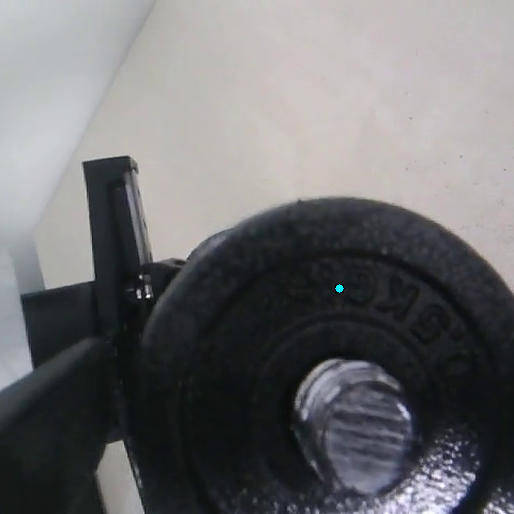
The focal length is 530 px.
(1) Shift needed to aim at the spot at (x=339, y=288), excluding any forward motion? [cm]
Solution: Move the gripper 0.3 cm to the right and 2.5 cm up.
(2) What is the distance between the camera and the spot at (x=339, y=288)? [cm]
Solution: 10.5 cm.
